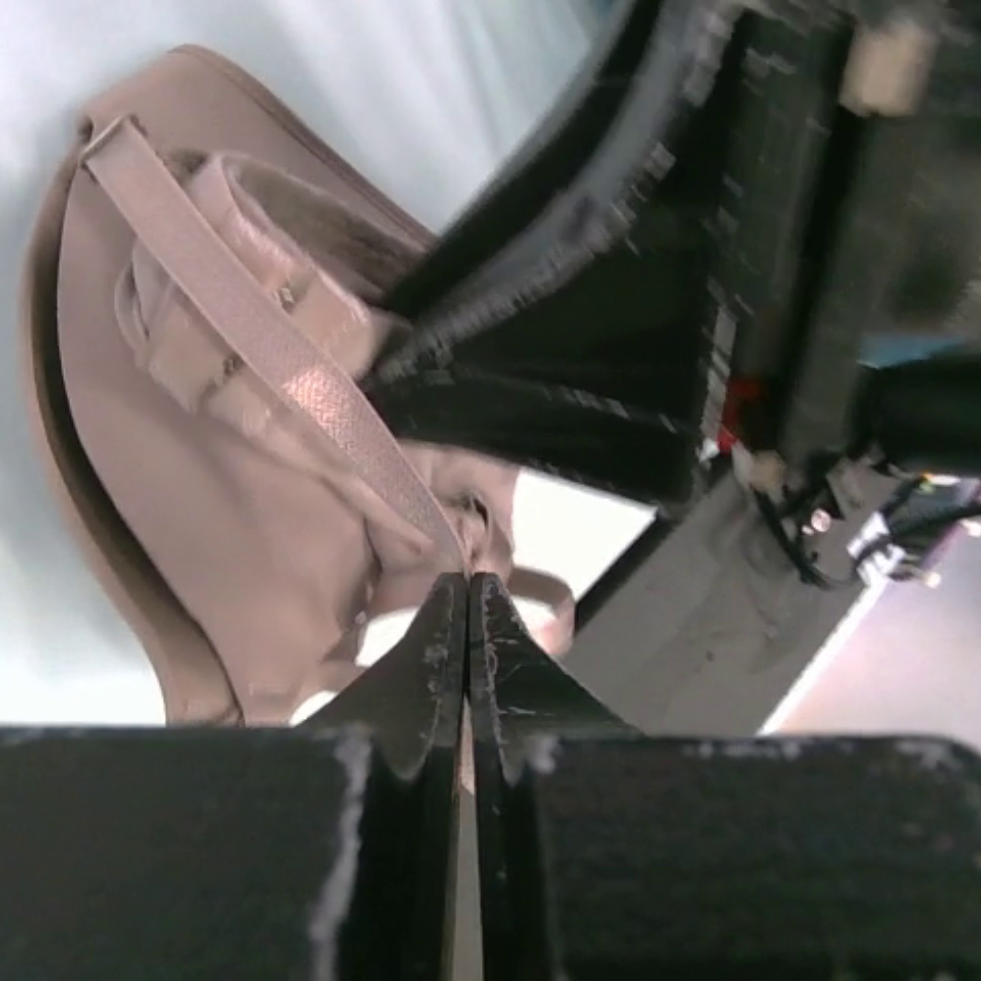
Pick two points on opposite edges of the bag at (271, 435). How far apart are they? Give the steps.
Actual size: about 15.9 cm
Opposite edges: (131, 78), (357, 653)
Size in the image = sqrt((357 - 131)^2 + (653 - 78)^2) = 618 px
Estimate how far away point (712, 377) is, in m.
0.136
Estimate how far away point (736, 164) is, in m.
0.110
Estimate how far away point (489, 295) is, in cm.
15.0
